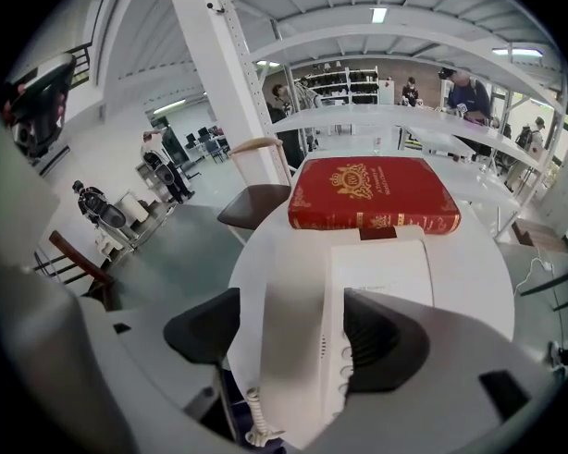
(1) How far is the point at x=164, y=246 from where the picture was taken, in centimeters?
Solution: 161.6
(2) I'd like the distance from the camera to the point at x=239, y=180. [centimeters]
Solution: 274.4
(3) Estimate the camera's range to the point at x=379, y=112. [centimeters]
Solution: 52.5
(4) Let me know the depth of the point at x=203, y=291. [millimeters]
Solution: 1071
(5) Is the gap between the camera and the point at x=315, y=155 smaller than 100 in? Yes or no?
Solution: Yes
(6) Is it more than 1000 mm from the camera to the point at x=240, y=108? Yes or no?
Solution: No
